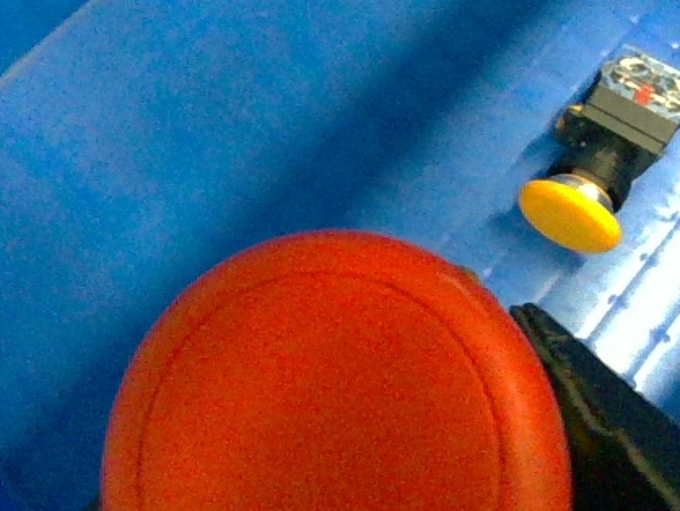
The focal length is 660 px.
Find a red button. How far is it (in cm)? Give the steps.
Position in the image: (340, 402)
Edges: (117, 394), (553, 394)
Apparent size = 553 - 117 = 436 px
Physical size: about 4.5 cm
Depth = focal length * physical size / apparent size = 660 * 4.5 / 436 = 6.8 cm
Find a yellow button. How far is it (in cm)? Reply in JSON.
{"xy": [609, 157], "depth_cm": 24.4}
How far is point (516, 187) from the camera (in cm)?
26.9
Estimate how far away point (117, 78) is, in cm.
28.9
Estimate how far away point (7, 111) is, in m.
0.283
